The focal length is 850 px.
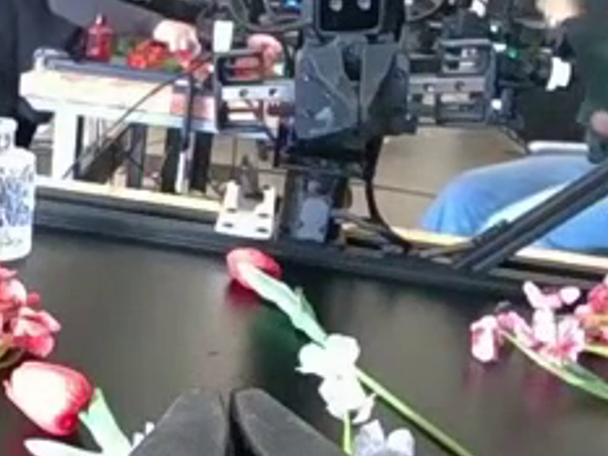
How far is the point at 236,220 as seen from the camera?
0.788 meters

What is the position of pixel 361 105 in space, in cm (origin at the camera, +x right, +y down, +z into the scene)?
(3.5, -7.9, 57.1)

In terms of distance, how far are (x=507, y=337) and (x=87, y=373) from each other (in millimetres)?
314

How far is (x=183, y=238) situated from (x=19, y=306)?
264 millimetres

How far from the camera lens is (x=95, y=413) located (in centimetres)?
41.8

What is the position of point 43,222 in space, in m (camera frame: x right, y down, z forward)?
(-0.241, -0.006, 0.758)

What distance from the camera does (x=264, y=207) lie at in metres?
0.848

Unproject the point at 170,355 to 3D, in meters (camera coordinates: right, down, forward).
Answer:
(-0.087, 0.083, 0.541)

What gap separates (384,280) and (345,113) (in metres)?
0.219

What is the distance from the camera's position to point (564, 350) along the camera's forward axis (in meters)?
0.632

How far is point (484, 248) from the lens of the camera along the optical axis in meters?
0.767

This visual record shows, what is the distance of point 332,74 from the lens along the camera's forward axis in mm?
577

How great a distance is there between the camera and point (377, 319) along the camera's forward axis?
66.6 centimetres

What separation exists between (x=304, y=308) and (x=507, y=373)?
14.8 cm

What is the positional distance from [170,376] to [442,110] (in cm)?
25.7

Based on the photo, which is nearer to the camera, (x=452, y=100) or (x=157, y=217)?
(x=452, y=100)

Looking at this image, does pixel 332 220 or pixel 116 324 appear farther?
pixel 332 220

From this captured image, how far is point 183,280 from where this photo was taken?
0.675 metres

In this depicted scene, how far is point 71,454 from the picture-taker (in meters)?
0.383

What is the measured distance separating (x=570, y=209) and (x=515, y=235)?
0.154 ft
